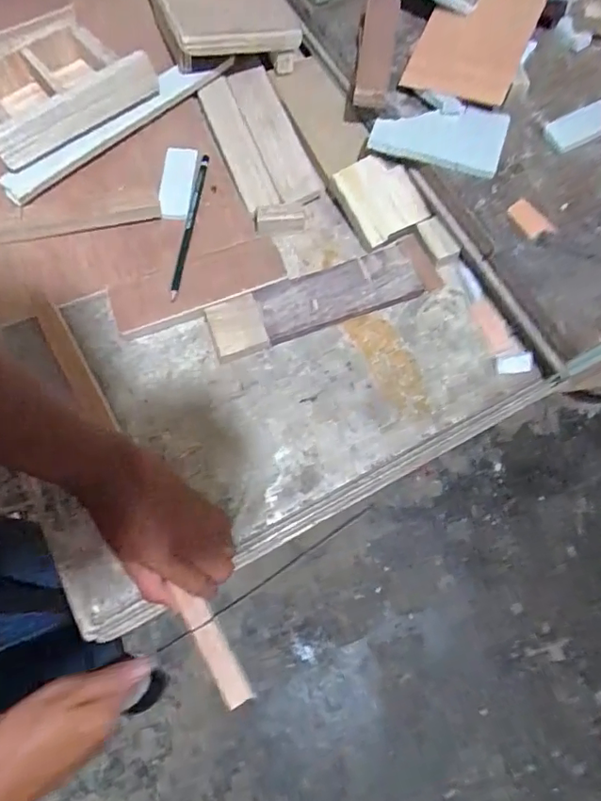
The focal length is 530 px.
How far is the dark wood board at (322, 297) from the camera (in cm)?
48.9
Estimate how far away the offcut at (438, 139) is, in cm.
48.8
